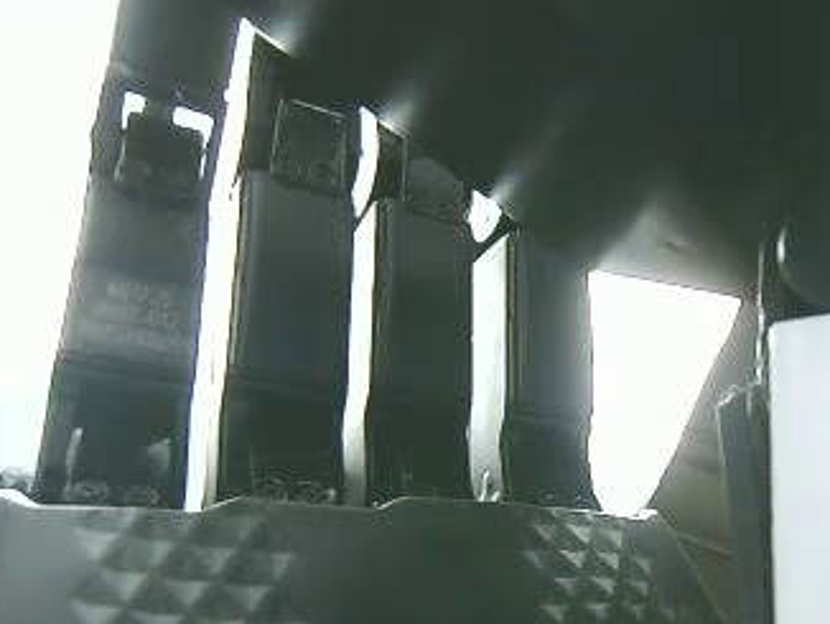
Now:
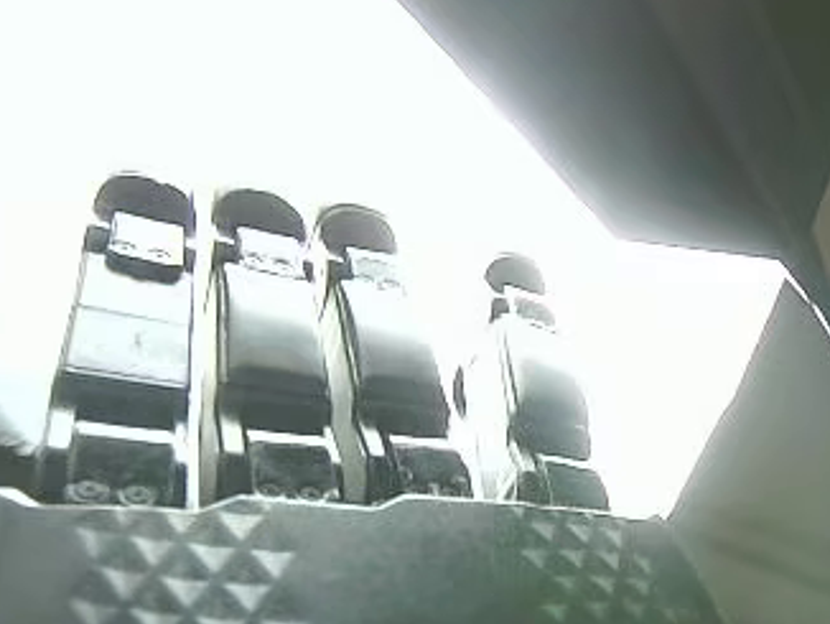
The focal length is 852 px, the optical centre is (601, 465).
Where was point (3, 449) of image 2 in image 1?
out of view
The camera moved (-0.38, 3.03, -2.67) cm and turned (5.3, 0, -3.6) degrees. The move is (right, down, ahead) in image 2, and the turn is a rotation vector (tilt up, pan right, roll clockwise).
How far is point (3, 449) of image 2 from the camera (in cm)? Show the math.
Match in image 1: out of view, so can't triangulate
Depth ~ 36.9 cm
